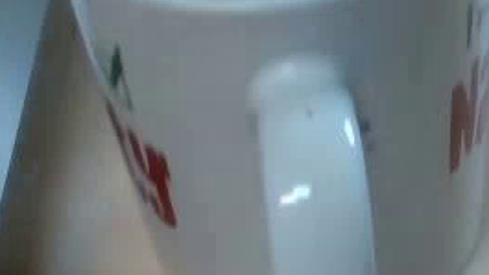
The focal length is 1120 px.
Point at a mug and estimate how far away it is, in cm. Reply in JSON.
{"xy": [305, 41], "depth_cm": 18.5}
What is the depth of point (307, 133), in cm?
17.9
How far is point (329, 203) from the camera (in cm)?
17.6
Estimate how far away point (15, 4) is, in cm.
27.8
